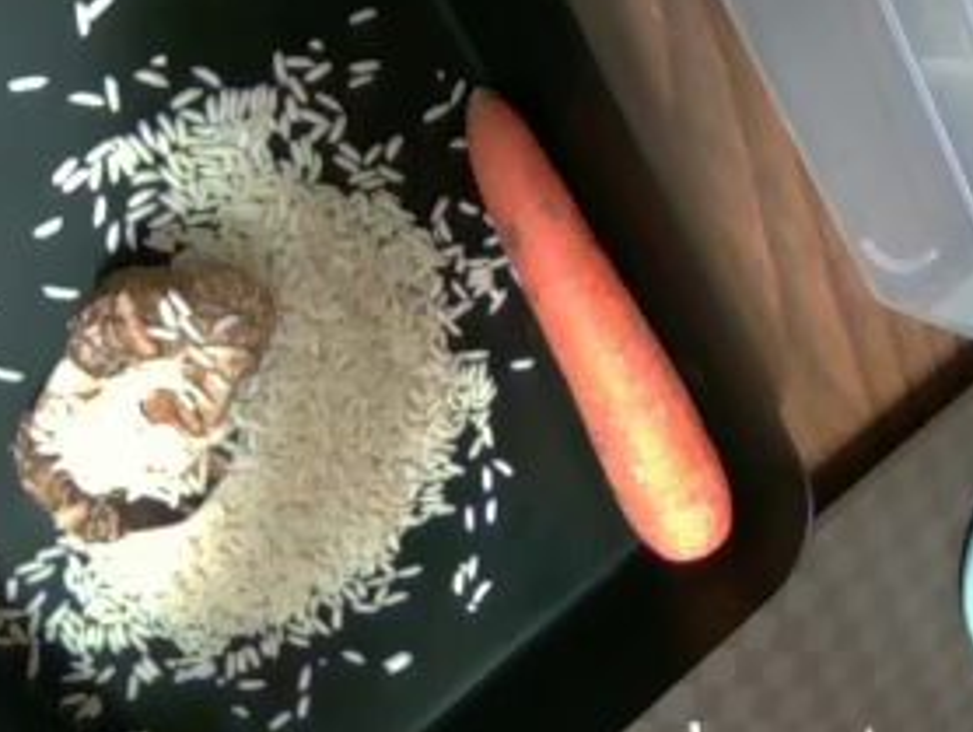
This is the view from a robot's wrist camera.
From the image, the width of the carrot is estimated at 0.023 m.
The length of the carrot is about 0.134 m.
